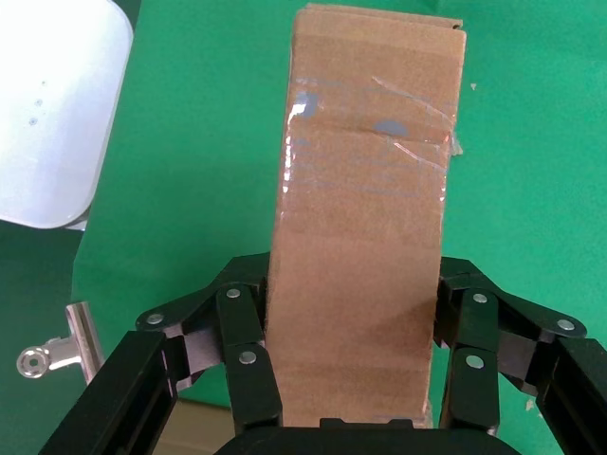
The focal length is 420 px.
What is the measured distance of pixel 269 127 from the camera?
1.278 ft

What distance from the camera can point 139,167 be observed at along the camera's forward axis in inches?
15.81

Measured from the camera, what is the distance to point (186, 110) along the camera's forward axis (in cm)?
39.9

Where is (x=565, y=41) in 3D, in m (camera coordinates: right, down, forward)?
(0.241, -0.171, 0.368)

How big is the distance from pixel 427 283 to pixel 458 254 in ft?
0.88

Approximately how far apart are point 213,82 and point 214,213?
0.12m

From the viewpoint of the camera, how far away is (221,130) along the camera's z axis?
0.39 m

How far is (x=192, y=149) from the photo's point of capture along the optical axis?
1.302 feet

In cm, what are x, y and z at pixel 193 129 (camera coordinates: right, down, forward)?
(-10.3, -9.3, 39.7)

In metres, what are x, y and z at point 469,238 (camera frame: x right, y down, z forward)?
(0.151, 0.010, 0.369)

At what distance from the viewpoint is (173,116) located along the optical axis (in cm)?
40.0

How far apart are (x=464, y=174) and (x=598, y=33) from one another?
180 millimetres

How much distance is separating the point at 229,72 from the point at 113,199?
164 millimetres

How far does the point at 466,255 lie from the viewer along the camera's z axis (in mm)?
368

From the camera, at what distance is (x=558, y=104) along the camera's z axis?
0.37 meters

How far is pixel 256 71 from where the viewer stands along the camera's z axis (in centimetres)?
39.3

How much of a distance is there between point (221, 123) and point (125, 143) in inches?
3.75

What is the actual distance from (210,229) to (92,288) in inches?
5.03
